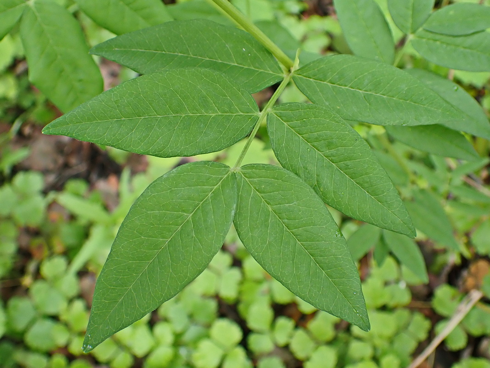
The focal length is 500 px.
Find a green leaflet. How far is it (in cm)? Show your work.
Location: (165, 115)
Endpoints: (44, 128), (257, 107)
Span in the image = √((257 − 44)² + (128 − 107)²) = 214 px
Physical span ≈ 5.3 cm
Distance from the camera = focal length × physical span ÷ span in the image = 500 × 5.3 ÷ 214 = 12.4 cm
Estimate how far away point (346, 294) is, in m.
0.114
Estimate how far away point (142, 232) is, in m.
0.115
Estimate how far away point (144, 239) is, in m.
0.115
